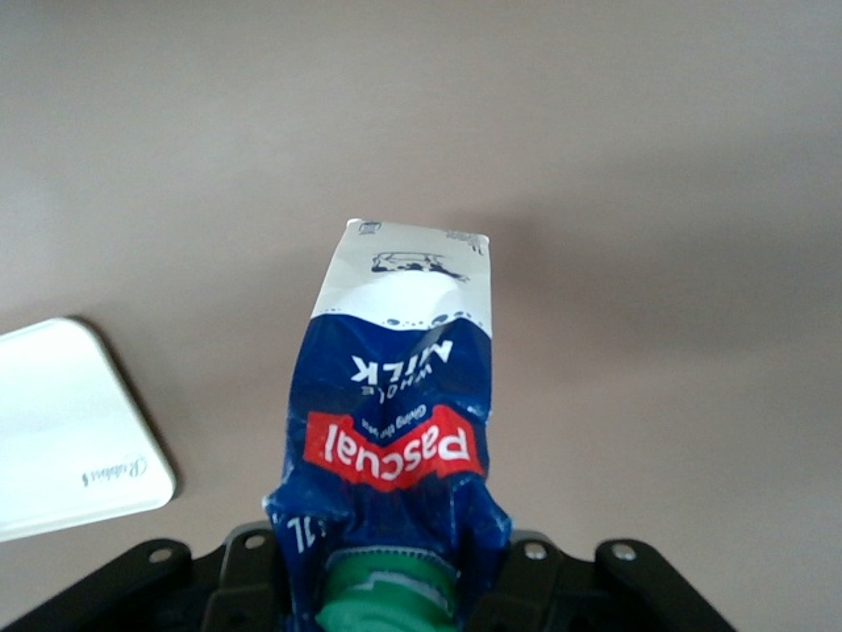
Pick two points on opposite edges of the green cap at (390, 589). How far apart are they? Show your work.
True span ≈ 2.8 cm
Opposite edges: (322, 589), (455, 589)
Apparent span = 455 - 322 = 133 px
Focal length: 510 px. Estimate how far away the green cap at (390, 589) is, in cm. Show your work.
Distance from the camera = focal length * true span / apparent span = 510 * 2.8 / 133 = 10.7 cm
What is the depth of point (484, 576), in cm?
10.6
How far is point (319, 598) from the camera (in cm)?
10.8
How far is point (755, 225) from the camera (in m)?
0.383
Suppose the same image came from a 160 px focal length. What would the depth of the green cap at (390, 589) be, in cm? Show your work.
Distance from the camera = focal length * true span / apparent span = 160 * 2.8 / 133 = 3.4 cm
